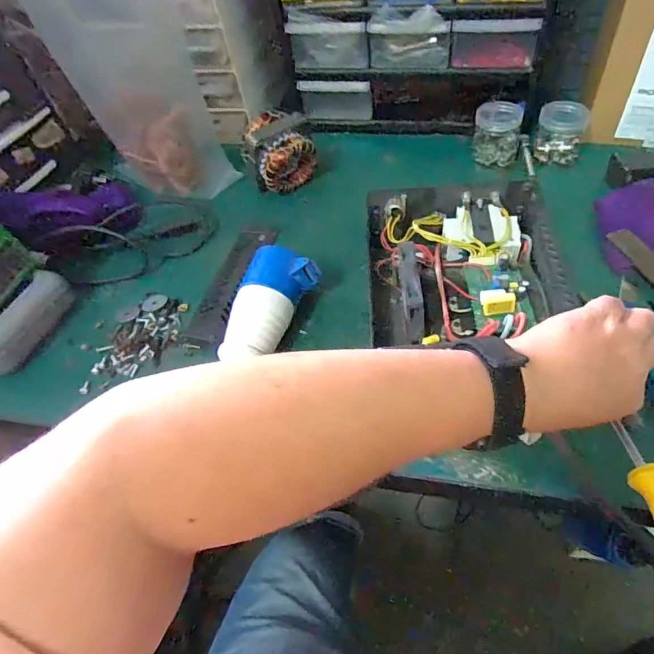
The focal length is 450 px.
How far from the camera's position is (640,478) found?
0.253 metres

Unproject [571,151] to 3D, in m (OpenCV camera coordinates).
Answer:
(0.347, -0.245, 0.607)

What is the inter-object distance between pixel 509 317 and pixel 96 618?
0.341m

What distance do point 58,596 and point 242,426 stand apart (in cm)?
7.9

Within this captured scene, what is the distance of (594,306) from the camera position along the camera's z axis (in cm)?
28.0

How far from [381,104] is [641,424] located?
23.72 inches

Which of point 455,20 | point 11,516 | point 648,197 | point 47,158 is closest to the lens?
point 11,516

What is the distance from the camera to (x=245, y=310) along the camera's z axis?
454 millimetres

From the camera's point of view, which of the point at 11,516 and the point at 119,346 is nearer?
the point at 11,516

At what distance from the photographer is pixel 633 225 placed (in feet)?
1.656

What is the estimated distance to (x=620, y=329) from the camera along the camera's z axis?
264 mm

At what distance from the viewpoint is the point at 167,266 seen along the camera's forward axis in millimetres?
595

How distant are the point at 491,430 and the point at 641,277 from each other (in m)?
0.359

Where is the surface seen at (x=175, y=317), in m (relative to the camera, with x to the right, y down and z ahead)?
(-0.168, -0.008, 0.537)

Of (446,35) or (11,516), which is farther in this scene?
(446,35)

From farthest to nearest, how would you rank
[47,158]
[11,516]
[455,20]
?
[47,158]
[455,20]
[11,516]

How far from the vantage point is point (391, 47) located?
648 millimetres

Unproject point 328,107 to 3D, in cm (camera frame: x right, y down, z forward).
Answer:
(1.0, -34.2, 73.3)

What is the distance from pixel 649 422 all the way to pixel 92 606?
41.8 centimetres

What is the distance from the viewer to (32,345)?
1.755 feet

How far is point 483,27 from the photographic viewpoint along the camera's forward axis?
0.603 m

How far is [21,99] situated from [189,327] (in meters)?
0.410
